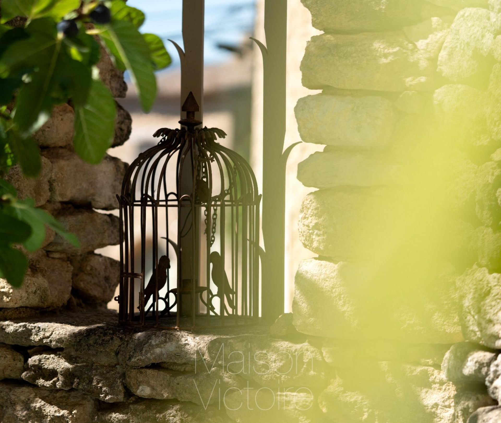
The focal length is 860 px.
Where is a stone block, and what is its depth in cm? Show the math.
Pixel: (377, 302)
Endpoints: (295, 296), (457, 306)
Apparent size = √((457 − 295)² + (306 − 296)²) = 162 px
Physical size ≈ 28.5 cm
Depth = focal length × physical size ÷ apparent size = 860 × 28.5 ÷ 162 = 151.3 cm
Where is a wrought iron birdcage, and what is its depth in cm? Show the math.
Pixel: (189, 233)
Endpoints: (187, 327), (191, 94)
Apparent size = √((191 − 187)² + (327 − 94)²) = 233 px
Physical size ≈ 49.0 cm
Depth = focal length × physical size ÷ apparent size = 860 × 49.0 ÷ 233 = 180.9 cm
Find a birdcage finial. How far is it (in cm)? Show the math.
Pixel: (190, 111)
Endpoints: (190, 91), (190, 129)
Apparent size = 129 − 91 = 38 px
Physical size ≈ 7.8 cm
Depth = focal length × physical size ÷ apparent size = 860 × 7.8 ÷ 38 = 176.5 cm
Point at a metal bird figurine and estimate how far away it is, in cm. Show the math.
Pixel: (221, 277)
Endpoints: (212, 252), (232, 309)
Apparent size = √((232 − 212)² + (309 − 252)²) = 60 px
Physical size ≈ 12.8 cm
Depth = focal length × physical size ÷ apparent size = 860 × 12.8 ÷ 60 = 183.5 cm
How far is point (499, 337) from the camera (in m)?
1.38
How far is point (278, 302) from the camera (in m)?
1.84
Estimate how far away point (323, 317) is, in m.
1.55
